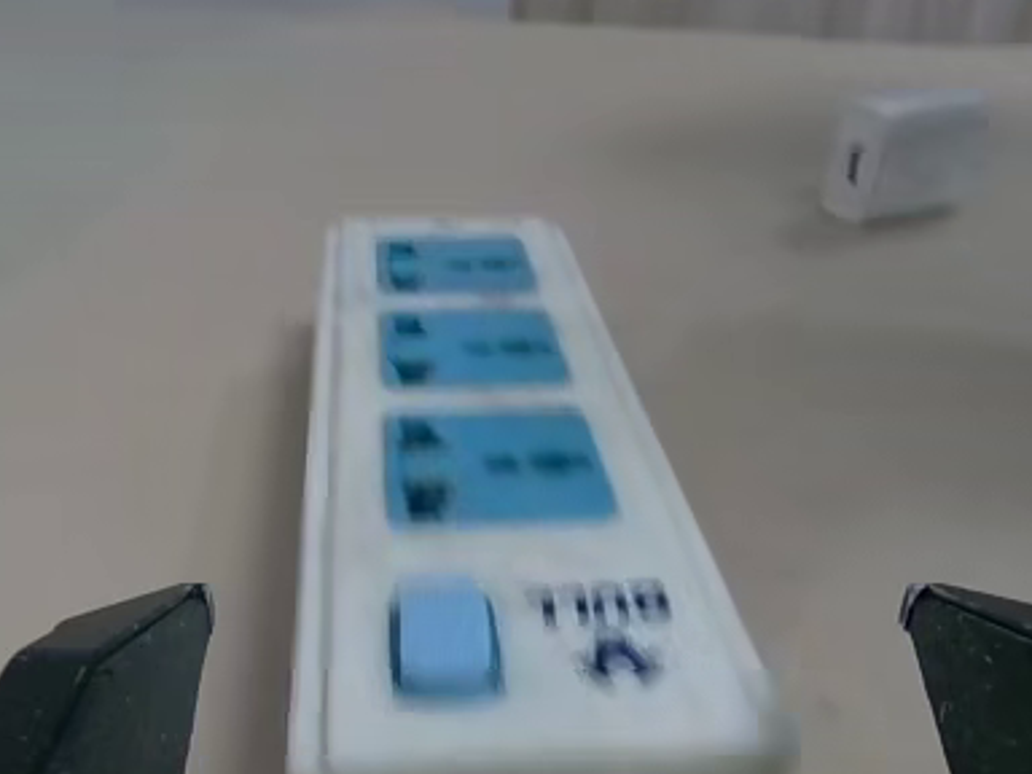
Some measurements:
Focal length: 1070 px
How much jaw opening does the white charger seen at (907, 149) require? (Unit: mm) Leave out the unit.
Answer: 38
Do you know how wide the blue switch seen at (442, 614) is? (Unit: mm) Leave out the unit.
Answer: 12
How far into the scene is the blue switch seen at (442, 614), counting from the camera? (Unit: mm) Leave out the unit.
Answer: 126
